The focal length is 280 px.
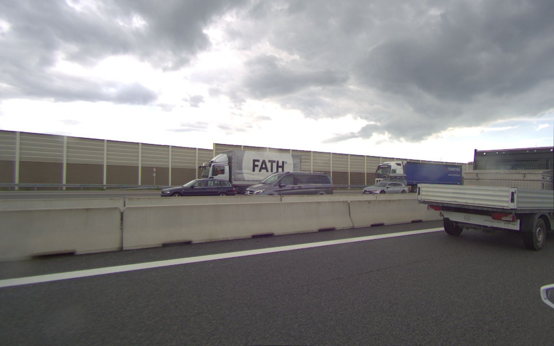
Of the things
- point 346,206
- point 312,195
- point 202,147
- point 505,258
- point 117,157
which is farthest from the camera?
point 202,147

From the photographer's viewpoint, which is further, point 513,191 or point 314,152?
point 314,152

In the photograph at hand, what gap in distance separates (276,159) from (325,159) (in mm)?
25605

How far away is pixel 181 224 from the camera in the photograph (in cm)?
614

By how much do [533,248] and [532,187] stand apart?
130cm

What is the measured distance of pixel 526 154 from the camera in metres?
6.14

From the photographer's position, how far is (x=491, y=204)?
5.10 meters

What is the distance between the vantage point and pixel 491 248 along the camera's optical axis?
5.37 metres

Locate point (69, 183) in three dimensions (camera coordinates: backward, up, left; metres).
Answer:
(-31.82, -0.95, 23.53)

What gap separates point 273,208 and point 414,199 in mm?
3355

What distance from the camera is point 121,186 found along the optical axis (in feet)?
100

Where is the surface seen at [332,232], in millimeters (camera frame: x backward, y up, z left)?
(-7614, -1478, -1441)

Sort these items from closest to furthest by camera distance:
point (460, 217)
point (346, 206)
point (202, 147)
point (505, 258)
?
point (460, 217) < point (505, 258) < point (346, 206) < point (202, 147)

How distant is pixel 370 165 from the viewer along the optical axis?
52.5 metres

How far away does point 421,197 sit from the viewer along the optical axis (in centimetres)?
522

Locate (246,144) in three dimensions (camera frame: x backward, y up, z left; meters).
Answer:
(-40.15, 4.24, 4.65)

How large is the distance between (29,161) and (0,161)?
7.44 feet

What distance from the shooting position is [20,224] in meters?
4.81

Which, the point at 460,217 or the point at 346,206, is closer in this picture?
the point at 460,217

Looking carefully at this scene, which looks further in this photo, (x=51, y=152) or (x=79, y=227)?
(x=51, y=152)

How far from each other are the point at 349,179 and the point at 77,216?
4730 cm

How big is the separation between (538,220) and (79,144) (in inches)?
1600

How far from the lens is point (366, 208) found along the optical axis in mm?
8982
